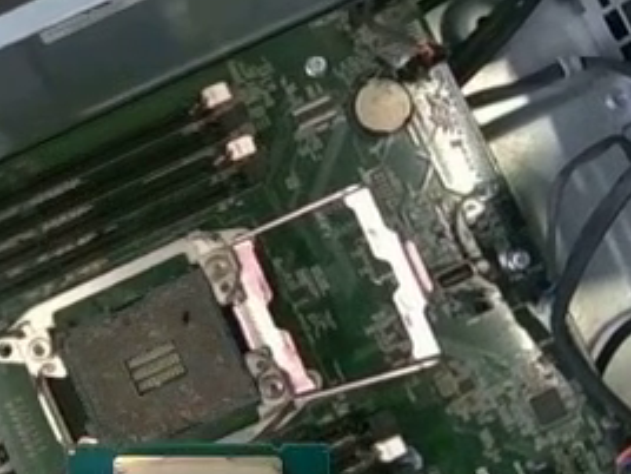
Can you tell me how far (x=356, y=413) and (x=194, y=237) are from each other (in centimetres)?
8.4

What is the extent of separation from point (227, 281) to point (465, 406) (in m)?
0.10

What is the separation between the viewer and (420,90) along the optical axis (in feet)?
1.16

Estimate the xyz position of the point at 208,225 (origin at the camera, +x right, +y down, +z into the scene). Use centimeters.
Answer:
(-3.9, -0.4, 33.7)

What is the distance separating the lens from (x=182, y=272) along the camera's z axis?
33.3cm

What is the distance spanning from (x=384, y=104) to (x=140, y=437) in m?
0.15

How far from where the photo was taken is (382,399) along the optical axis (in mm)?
344

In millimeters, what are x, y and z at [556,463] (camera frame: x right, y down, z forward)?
(84, 80, 354)

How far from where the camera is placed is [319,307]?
13.50 inches

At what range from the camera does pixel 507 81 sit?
1.235ft

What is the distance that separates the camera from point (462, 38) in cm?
37.2

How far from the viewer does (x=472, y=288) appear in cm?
35.2

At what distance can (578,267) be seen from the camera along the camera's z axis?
12.51 inches

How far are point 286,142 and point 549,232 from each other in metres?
0.10

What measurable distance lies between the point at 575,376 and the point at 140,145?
0.18 m

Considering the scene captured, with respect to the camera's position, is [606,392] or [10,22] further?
[606,392]

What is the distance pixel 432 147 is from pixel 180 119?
0.09m

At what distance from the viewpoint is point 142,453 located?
163 mm

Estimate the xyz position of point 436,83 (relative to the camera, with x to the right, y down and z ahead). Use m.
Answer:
(0.043, -0.056, 0.354)

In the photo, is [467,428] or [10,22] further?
[467,428]
